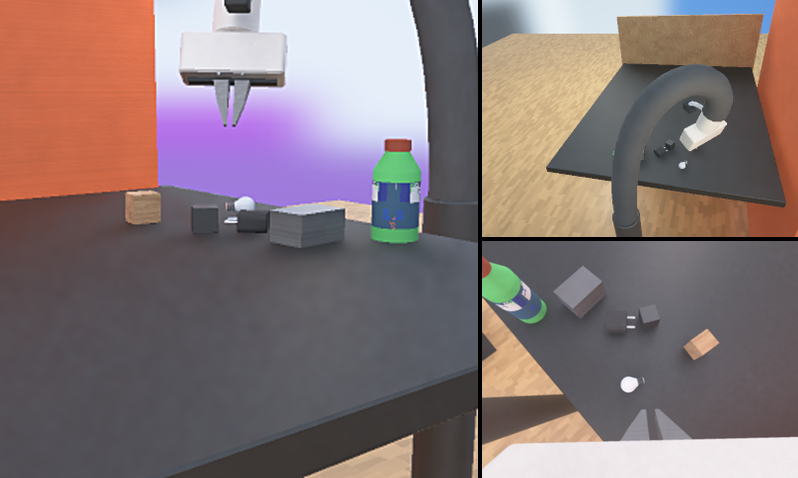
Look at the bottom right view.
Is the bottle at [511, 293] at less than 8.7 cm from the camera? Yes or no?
No.
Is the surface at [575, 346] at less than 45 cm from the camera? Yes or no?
Yes.
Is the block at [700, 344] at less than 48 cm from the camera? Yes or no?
Yes.
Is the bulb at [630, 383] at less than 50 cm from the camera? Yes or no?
Yes.
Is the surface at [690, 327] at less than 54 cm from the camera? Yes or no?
Yes.
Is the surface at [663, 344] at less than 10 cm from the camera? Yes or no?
No.
